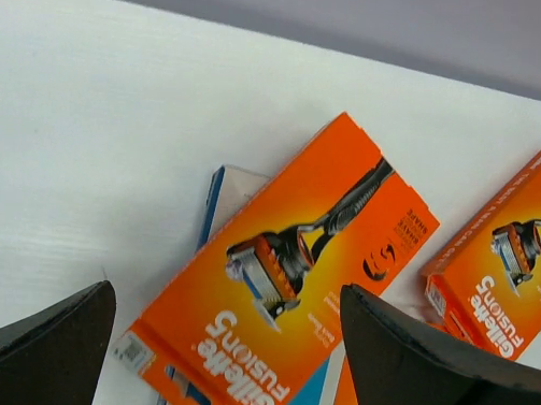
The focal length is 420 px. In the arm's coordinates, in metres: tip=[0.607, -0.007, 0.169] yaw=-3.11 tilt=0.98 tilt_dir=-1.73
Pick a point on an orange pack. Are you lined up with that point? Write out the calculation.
Orange pack: pixel (246, 323)
Spot straight below the gripper: (193, 283)
Error right in the picture: about 0.031 m
Error up in the picture: about -0.023 m
Picture right, in the arm's axes = (cos(yaw), sin(yaw)) = (cos(-3.11), sin(-3.11)) = (-1.000, -0.032)
Picture up, in the arm's axes = (-sin(yaw), cos(yaw)) = (0.032, -1.000)
Move = error right * picture right + error up * picture up = 0.031 * (-1.000, -0.032) + (-0.023) * (0.032, -1.000) = (-0.032, 0.022) m
Target = tip + move = (0.607, -0.007) + (-0.032, 0.022) = (0.575, 0.015) m
Distance to move = sqrt((-0.032)^2 + 0.022^2) = 0.039 m
Lined up (within 0.02 m)? 0.039 >= 0.02, so no
